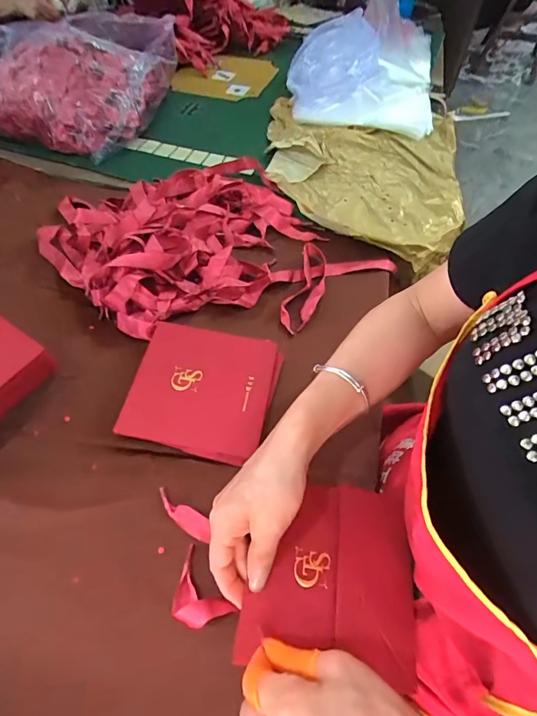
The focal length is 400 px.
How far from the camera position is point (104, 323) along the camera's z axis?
19.23 inches

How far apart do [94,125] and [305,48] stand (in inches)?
18.42

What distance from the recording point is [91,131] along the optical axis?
661 millimetres

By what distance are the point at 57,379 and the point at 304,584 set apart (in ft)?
1.03

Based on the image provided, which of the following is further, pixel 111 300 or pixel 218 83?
pixel 218 83

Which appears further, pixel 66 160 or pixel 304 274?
pixel 66 160

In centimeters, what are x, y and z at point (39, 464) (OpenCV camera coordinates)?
(-21.9, 10.2, 38.0)

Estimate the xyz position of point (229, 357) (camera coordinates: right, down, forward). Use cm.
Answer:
(-4.3, 0.0, 44.0)

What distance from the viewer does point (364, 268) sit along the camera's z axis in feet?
1.82

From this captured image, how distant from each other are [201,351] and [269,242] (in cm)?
22.6

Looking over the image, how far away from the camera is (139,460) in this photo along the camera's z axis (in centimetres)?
38.8

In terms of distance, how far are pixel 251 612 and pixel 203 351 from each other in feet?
0.82

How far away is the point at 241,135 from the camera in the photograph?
0.99 m

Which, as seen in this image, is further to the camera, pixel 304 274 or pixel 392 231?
pixel 392 231

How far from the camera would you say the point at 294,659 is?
9.88 inches

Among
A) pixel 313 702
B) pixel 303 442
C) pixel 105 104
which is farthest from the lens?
pixel 105 104

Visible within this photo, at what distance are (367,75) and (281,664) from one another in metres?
0.94

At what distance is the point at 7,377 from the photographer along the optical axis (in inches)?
14.85

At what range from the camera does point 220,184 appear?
60.1cm

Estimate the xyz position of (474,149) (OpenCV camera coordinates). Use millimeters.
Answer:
(974, -988, 1891)

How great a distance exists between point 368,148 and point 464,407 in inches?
25.45

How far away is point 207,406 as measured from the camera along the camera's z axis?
40.5 cm

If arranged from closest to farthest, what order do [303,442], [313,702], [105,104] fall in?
[313,702], [303,442], [105,104]
